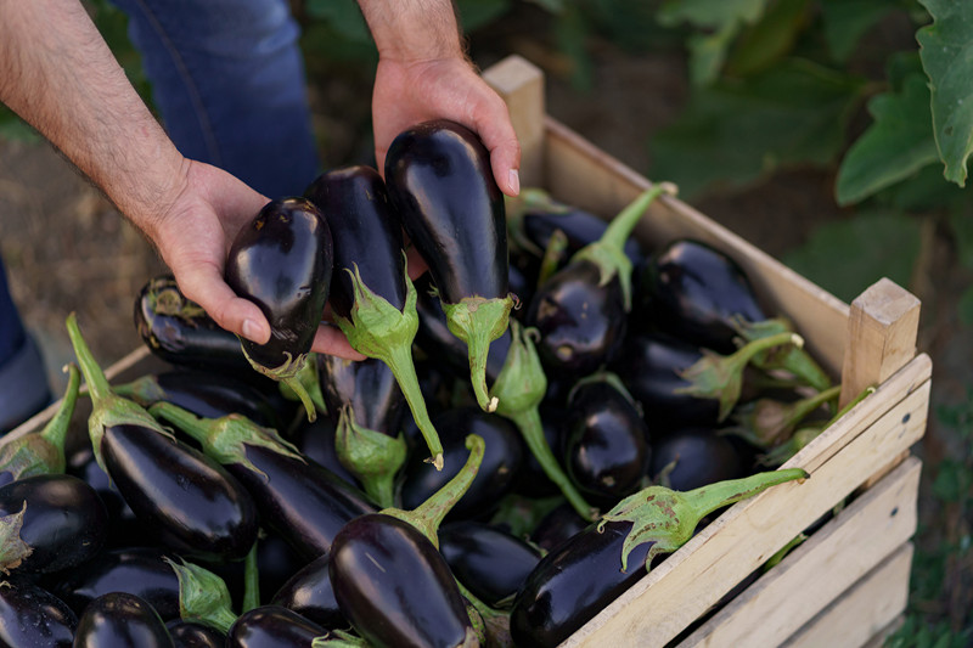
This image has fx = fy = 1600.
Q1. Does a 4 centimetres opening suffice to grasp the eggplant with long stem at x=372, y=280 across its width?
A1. No.

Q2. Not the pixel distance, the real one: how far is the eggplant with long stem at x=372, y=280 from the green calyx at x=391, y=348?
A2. About 4.6 centimetres.

